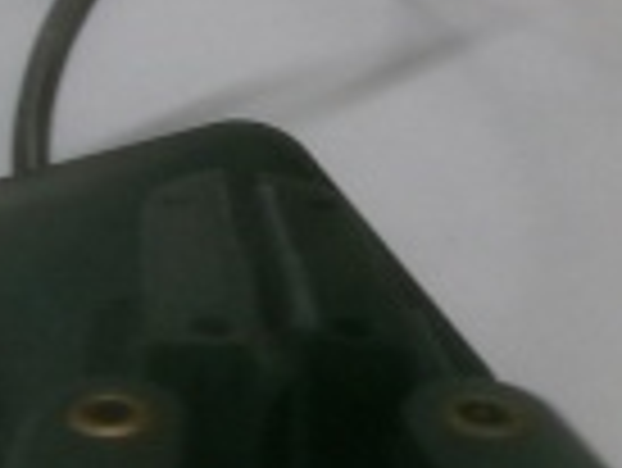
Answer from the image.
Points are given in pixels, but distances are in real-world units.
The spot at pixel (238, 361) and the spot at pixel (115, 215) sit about 4.4 centimetres from each other.
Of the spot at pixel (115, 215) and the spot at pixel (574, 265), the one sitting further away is the spot at pixel (574, 265).
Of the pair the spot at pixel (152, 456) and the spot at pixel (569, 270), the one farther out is the spot at pixel (569, 270).
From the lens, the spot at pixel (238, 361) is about 7.8 centimetres away.
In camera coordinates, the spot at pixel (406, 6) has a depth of 27.5 centimetres.
